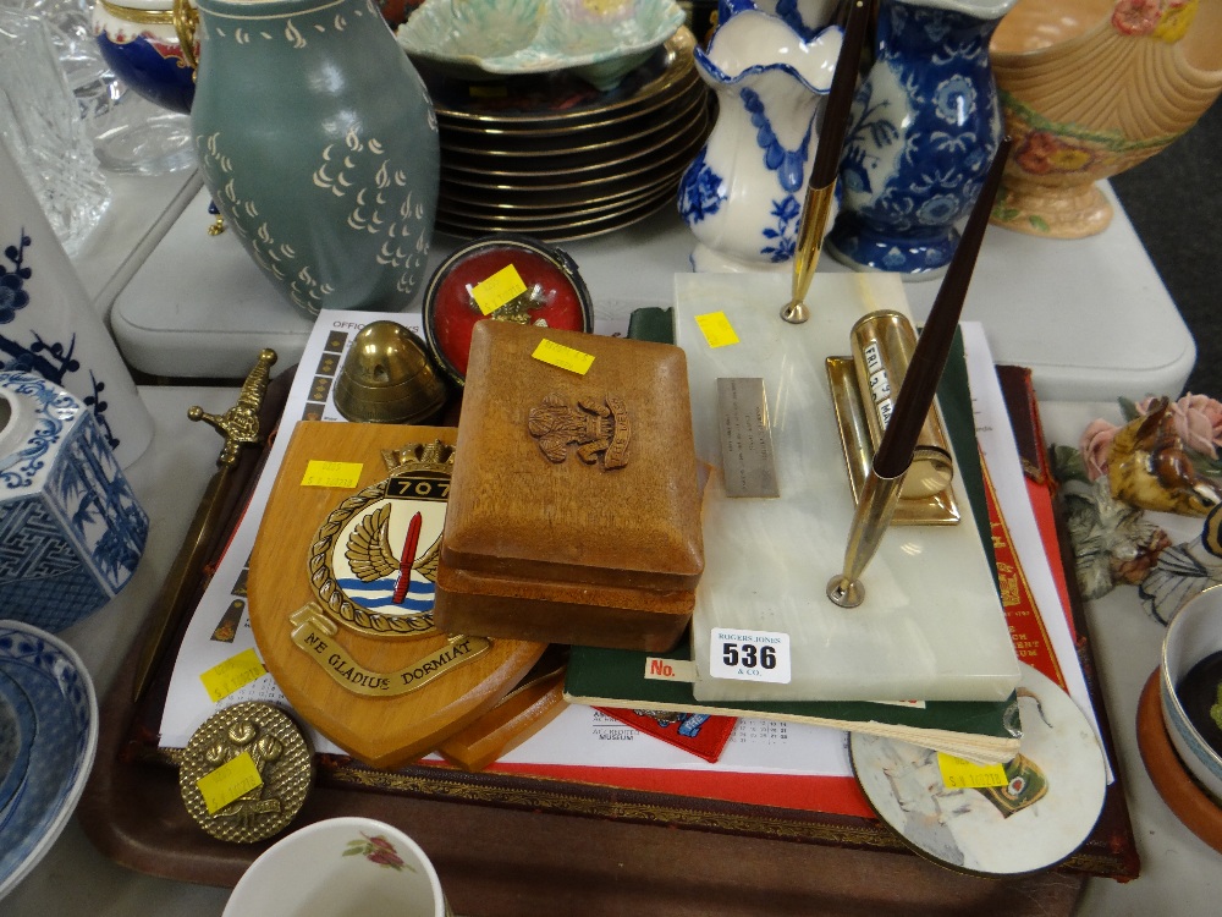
Query: narrower than 2.8 inches, the naval crest badge at (x=383, y=575)?
(1) No
(2) Yes
Result: (1)
Query: Let me know the depth of the round painted plate at (x=583, y=179).
(1) 31 inches
(2) 17 inches
Result: (1)
Query: Check whether the width of the brass desk pen at (x=915, y=399) is under 1 inch.
(1) No
(2) Yes
Result: (2)
Query: How broad is the white onyx pen stand?
(1) 6 inches
(2) 11 inches
Result: (1)
